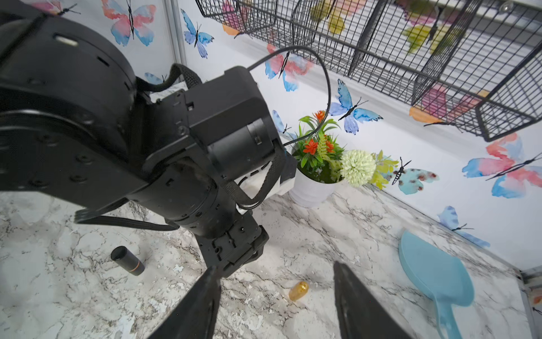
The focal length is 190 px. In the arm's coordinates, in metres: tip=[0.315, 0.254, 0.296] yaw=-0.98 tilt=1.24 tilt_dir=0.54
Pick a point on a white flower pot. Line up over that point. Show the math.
White flower pot: pixel (309, 192)
Spot straight below the gripper: (242, 336)
Error right in the image ~ 0.108 m
Error up in the image ~ 0.210 m
Image right, in the arm's axes = (cos(yaw), sin(yaw)) = (cos(-0.98), sin(-0.98)) = (0.557, -0.830)
Image up, in the arm's axes = (-sin(yaw), cos(yaw)) = (0.830, 0.557)
Move = error right * image right + error up * image up = 0.108 * (0.557, -0.830) + 0.210 * (0.830, 0.557) = (0.234, 0.027) m
Target = tip + move = (0.315, 0.254) + (0.234, 0.027) = (0.549, 0.281) m
Length of the move = sqrt(0.234**2 + 0.027**2) = 0.236 m
Lined up before the move (within 0.02 m)? 0.236 >= 0.02, so no
